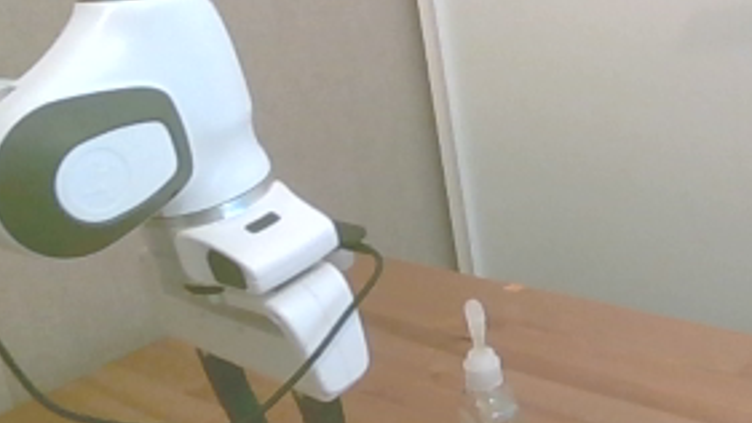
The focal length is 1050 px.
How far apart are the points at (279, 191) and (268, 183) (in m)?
0.009
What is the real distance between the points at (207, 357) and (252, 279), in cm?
17.2
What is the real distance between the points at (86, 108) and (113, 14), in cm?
6.3
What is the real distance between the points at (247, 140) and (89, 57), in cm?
11.0
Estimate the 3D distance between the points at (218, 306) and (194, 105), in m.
0.151
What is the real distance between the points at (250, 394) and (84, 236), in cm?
24.6
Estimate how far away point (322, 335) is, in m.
0.620
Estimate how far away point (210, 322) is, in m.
0.696
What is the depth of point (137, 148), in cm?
56.3
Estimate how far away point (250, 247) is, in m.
0.612
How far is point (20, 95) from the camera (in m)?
0.554
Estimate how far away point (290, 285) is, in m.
0.618
